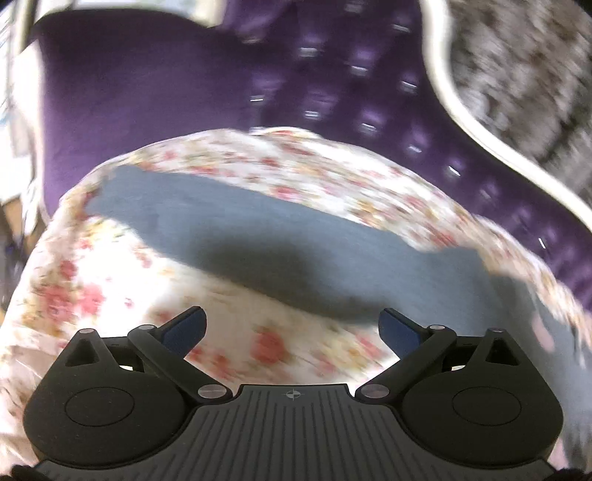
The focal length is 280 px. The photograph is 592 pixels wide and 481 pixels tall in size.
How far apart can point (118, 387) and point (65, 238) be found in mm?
171

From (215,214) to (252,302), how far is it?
0.264 feet

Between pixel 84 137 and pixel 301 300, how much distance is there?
26.1 cm

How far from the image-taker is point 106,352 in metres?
0.07

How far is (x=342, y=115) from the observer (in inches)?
17.82

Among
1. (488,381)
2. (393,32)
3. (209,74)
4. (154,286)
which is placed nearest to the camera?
(488,381)

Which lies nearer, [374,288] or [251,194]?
[374,288]

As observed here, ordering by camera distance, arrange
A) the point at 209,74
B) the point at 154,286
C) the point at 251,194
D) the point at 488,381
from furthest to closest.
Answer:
the point at 209,74
the point at 251,194
the point at 154,286
the point at 488,381

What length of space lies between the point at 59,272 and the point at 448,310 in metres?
0.32

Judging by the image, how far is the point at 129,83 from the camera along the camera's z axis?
8.76 inches

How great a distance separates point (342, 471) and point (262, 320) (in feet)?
0.46

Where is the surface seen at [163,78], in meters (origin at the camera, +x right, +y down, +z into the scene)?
(-0.154, -0.202, 0.257)

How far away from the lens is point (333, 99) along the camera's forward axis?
43.6 cm

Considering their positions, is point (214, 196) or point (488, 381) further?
point (214, 196)

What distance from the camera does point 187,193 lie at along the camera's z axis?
0.726 ft

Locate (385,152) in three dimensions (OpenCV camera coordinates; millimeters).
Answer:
(175, -179, 477)

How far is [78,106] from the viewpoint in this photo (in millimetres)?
183

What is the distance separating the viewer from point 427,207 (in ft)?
1.22

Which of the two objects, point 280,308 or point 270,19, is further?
point 270,19

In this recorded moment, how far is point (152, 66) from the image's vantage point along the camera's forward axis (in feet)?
0.79

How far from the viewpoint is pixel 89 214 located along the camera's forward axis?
0.590 ft

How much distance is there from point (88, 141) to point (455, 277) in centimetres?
39.4

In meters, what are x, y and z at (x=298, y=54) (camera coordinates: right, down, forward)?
(0.009, -0.322, 0.377)
